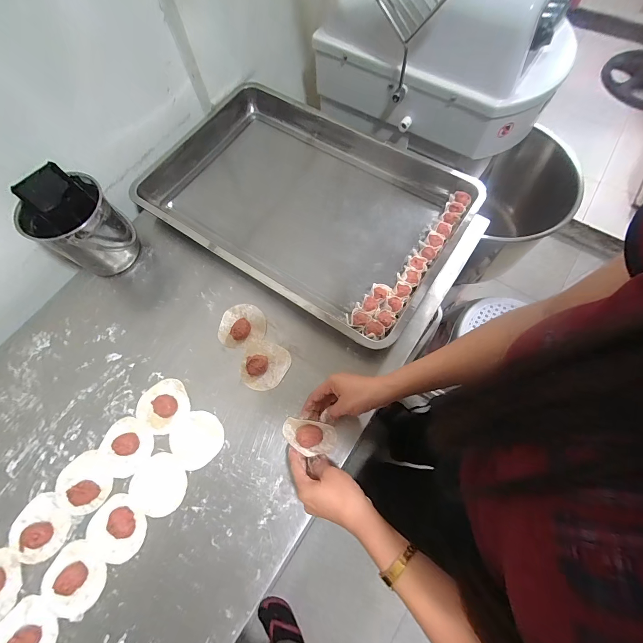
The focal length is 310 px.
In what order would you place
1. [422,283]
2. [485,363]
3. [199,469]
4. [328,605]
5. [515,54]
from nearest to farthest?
[485,363] → [199,469] → [422,283] → [515,54] → [328,605]

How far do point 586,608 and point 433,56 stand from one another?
2.629 ft

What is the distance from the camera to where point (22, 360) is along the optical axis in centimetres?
54.4

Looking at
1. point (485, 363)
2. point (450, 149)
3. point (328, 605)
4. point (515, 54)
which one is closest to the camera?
point (485, 363)

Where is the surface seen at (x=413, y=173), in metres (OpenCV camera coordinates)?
(0.184, -0.296, 0.627)

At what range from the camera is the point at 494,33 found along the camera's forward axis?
0.556m

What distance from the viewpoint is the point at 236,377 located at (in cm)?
51.9

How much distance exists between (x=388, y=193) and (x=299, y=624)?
4.280ft

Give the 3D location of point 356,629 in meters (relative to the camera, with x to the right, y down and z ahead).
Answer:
(0.116, 1.007, 1.024)

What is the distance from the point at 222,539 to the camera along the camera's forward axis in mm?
438

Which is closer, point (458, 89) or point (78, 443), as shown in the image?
point (78, 443)

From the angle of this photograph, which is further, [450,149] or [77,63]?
[450,149]

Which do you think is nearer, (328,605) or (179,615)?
(179,615)

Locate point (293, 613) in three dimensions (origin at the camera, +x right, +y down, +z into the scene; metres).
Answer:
(-0.091, 0.947, 1.017)

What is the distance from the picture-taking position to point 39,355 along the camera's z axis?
1.793ft

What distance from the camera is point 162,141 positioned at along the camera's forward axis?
2.138 ft

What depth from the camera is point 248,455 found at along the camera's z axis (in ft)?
1.566

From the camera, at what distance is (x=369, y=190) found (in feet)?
2.132

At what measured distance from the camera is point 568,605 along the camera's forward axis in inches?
5.93

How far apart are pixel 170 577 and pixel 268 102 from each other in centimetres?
89.1

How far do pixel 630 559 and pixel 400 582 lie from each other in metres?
0.235

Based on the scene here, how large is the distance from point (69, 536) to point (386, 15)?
1023 millimetres

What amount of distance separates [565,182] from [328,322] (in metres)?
0.898
